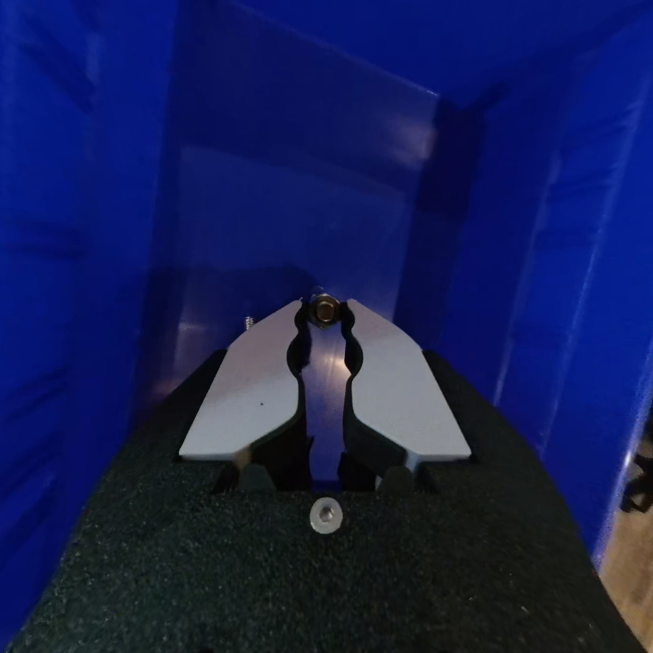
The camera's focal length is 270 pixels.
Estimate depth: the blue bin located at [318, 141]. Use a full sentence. The photo places the blue bin located at [318, 141] at a depth of 15.4 cm.
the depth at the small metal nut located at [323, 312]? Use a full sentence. The small metal nut located at [323, 312] lies at roughly 12.9 cm from the camera.
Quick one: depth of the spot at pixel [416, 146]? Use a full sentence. The camera is separated from the spot at pixel [416, 146] by 16.9 cm.
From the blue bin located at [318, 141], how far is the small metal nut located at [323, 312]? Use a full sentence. Going straight from the blue bin located at [318, 141] to the small metal nut located at [323, 312] covers 10.1 cm.
